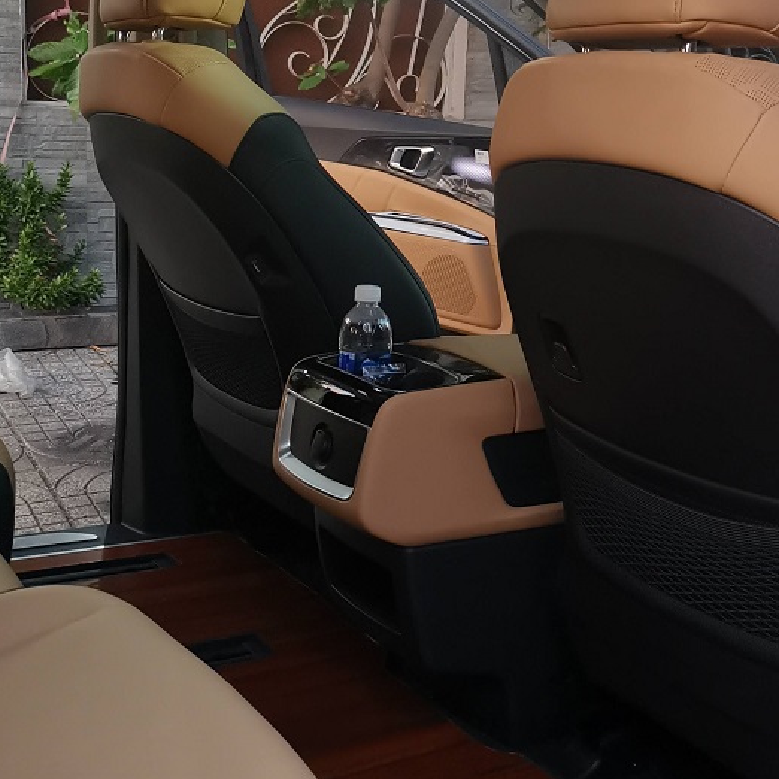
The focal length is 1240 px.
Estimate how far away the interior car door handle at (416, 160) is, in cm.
280.0
